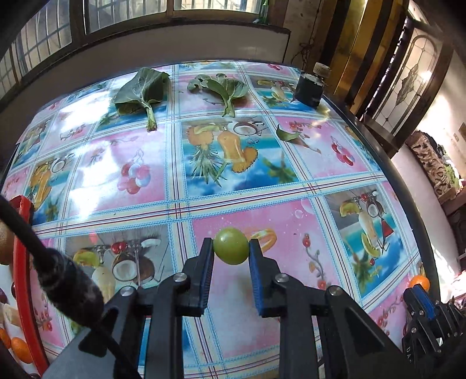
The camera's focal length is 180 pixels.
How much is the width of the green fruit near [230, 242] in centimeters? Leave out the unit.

2.5

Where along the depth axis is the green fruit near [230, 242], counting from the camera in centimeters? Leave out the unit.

10.9

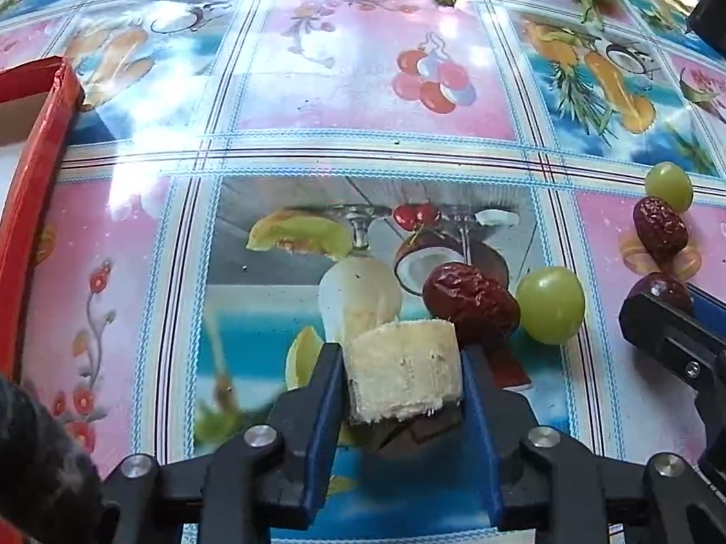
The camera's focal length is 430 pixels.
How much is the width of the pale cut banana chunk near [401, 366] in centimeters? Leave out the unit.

2.9

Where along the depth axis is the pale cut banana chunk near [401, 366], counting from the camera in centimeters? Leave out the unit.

10.1

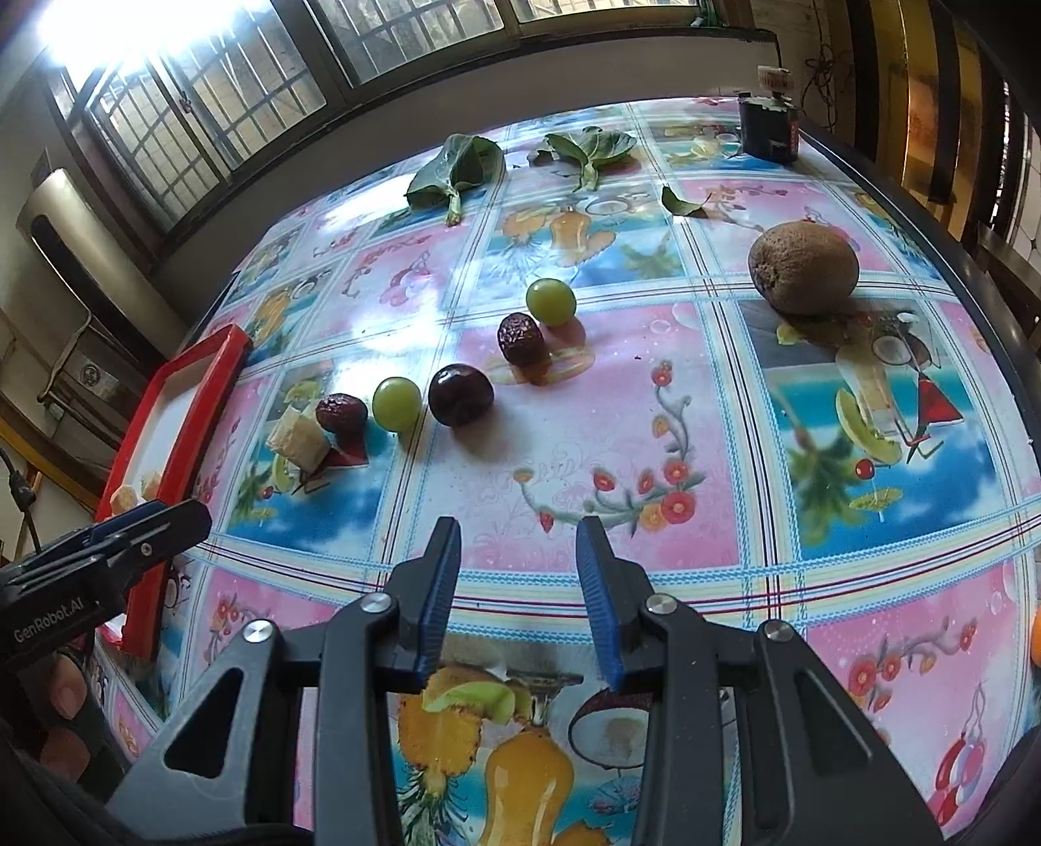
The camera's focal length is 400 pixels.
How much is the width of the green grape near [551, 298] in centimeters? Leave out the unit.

2.3

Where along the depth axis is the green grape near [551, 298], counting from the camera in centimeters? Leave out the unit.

18.1

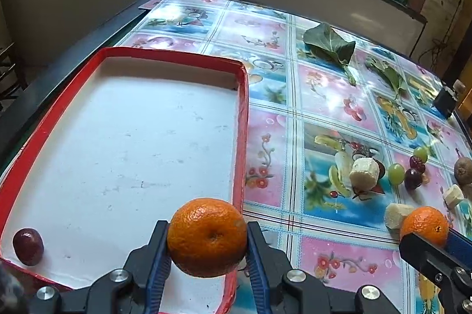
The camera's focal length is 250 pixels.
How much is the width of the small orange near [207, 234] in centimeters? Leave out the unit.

3.3

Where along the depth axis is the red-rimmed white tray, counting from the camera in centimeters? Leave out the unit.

25.7

